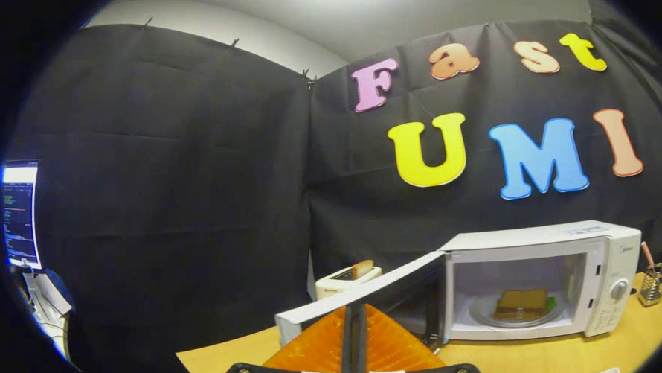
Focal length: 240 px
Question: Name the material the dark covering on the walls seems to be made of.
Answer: Black fabric

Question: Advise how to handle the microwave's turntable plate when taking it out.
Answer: Hold it level with care; it may be hot or breakable

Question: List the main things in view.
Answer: Microwave, toaster, bread, plate, table, colorful letters, black curtain, monitor, orange gripper fingers

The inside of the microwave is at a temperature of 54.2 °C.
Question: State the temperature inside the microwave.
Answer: 54.2 °C

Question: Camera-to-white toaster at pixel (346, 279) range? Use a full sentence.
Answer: The camera is separated from the white toaster at pixel (346, 279) by 0.546 m.

